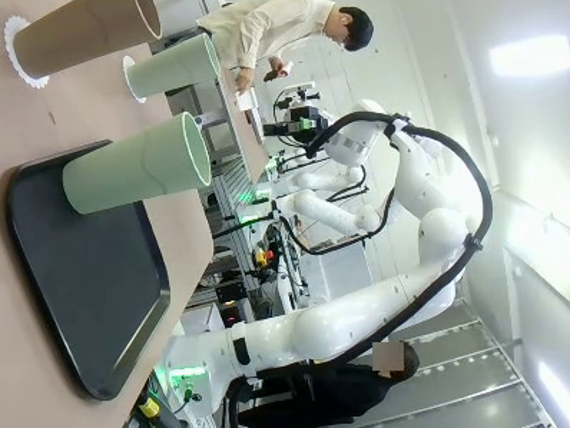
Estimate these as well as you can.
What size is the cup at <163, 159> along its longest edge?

About 17.1 centimetres.

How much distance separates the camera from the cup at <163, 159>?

About 53.5 centimetres.

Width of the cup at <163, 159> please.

About 7.0 centimetres.

